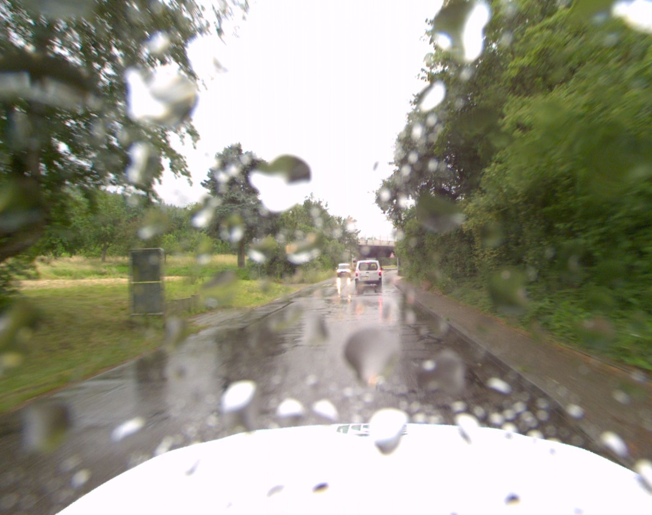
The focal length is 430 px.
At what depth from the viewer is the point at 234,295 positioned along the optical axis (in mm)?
19689

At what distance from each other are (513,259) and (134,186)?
377 inches

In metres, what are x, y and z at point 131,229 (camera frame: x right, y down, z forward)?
(-18.15, -2.59, 42.58)

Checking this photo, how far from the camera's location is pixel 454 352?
7.02m

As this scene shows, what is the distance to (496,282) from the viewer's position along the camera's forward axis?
39.6 feet

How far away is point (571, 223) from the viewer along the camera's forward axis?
24.8ft

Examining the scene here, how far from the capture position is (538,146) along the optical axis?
718 cm

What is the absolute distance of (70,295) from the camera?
46.0ft

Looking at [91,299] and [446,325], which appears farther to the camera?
[91,299]

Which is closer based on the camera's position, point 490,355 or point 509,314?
point 490,355

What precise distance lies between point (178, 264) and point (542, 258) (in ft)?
120

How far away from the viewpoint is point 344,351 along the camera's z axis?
7502 millimetres

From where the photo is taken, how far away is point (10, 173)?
10.8m

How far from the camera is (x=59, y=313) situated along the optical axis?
1050 centimetres

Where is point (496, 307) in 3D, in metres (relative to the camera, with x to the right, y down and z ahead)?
(4.32, 1.26, 10.40)

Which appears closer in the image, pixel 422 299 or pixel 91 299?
pixel 91 299

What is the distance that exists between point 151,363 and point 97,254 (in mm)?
44744

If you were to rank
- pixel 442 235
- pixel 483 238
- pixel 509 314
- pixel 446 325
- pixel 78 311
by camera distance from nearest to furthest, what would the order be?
pixel 509 314, pixel 446 325, pixel 78 311, pixel 483 238, pixel 442 235

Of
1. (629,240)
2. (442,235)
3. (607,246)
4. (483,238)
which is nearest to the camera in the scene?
(629,240)

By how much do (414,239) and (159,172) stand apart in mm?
16730

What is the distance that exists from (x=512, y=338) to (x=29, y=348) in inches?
334

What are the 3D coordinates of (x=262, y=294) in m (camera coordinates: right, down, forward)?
(-3.16, 1.90, 22.34)

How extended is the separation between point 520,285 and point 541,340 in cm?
392
